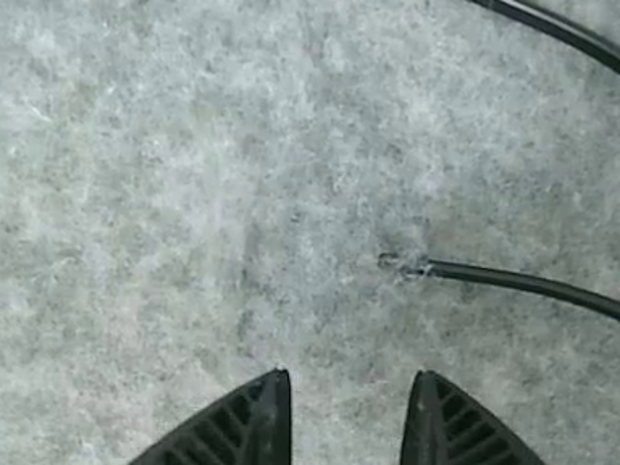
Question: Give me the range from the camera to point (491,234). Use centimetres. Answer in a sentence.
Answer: The depth of point (491,234) is 15.7cm.

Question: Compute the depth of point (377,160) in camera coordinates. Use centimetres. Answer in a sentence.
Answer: From where the picture was taken, point (377,160) is about 15.9cm away.

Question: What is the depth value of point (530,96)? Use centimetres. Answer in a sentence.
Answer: In camera coordinates, point (530,96) has a depth of 15.7cm.

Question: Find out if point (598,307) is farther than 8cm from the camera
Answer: Yep.

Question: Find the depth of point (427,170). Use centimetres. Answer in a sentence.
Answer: From the look of it, point (427,170) is 15.8cm from the camera.

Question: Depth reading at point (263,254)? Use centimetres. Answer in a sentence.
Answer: The camera is separated from point (263,254) by 16.0cm.

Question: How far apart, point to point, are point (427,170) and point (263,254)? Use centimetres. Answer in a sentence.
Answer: The distance separating point (427,170) and point (263,254) is roughly 4.0cm.

